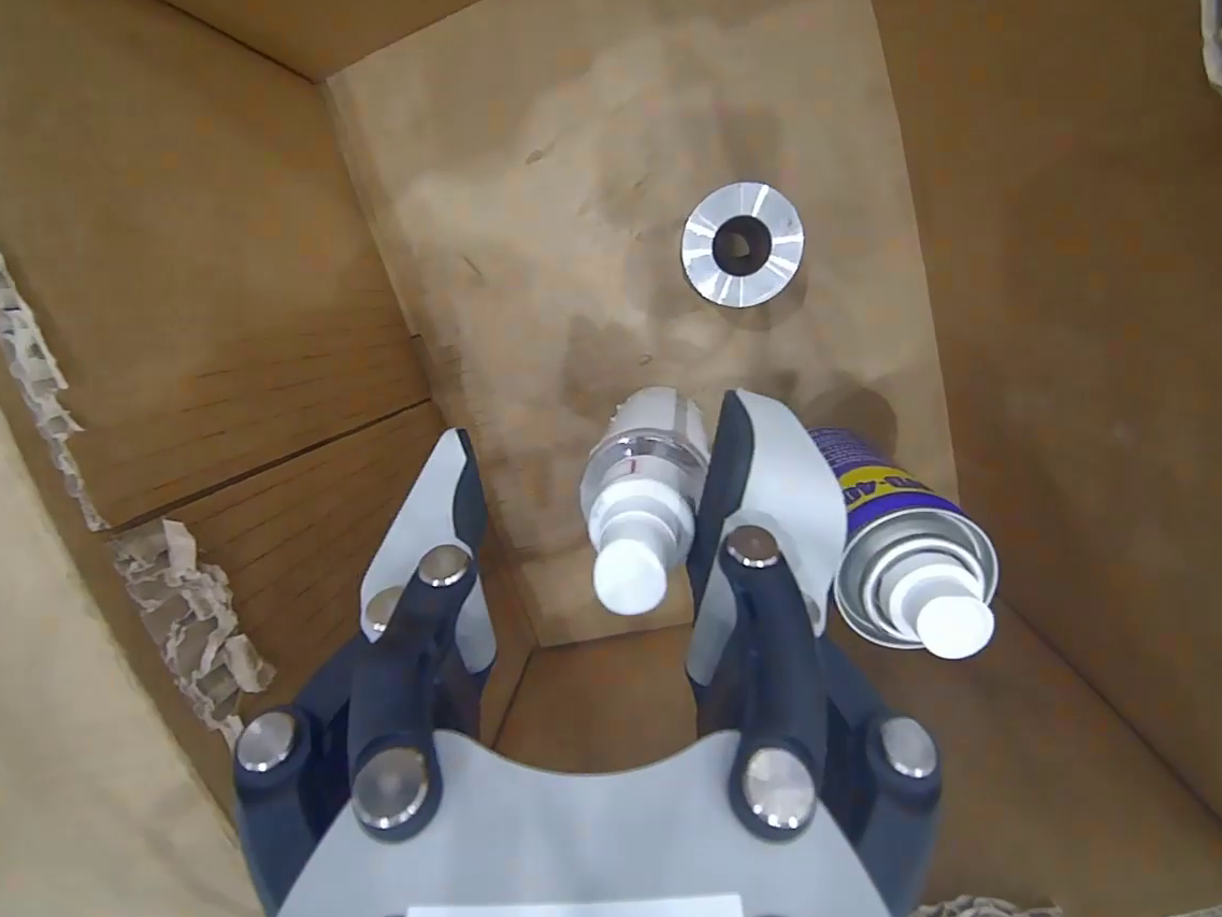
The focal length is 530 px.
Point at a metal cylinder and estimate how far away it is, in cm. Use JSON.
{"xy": [742, 242], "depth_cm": 17.3}
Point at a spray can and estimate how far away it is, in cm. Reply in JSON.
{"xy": [919, 569], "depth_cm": 12.9}
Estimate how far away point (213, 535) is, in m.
0.124
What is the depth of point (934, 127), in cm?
16.4
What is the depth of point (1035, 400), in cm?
15.2
